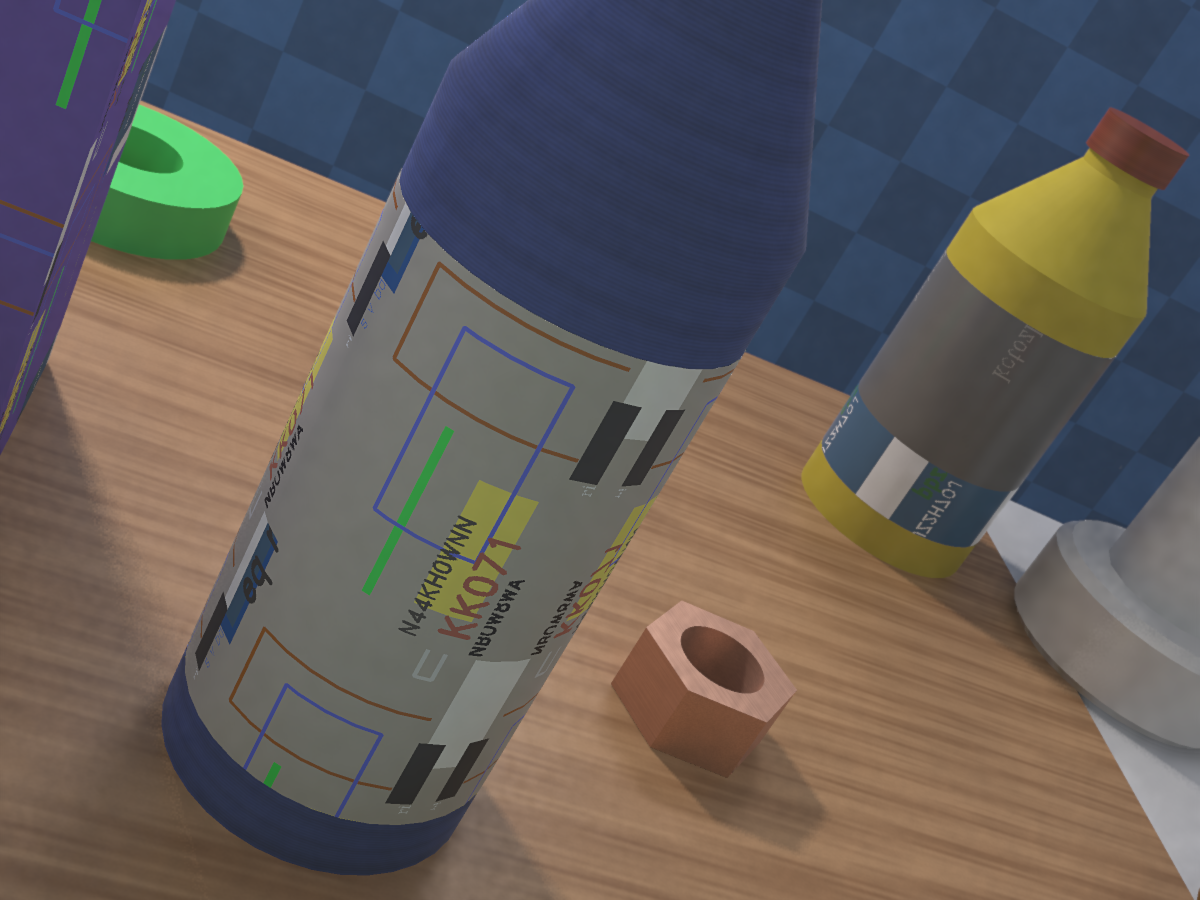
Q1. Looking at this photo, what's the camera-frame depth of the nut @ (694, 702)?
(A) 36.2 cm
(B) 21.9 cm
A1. (A) 36.2 cm

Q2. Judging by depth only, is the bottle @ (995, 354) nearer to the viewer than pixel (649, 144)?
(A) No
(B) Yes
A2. (A) No

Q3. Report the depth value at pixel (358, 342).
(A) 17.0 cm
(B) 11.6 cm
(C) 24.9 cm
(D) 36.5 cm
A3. (C) 24.9 cm

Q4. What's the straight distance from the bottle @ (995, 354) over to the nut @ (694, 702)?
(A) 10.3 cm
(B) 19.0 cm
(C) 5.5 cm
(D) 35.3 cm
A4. (B) 19.0 cm

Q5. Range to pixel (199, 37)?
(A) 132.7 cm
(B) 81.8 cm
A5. (B) 81.8 cm

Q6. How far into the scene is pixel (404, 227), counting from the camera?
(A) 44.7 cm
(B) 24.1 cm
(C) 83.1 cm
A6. (B) 24.1 cm

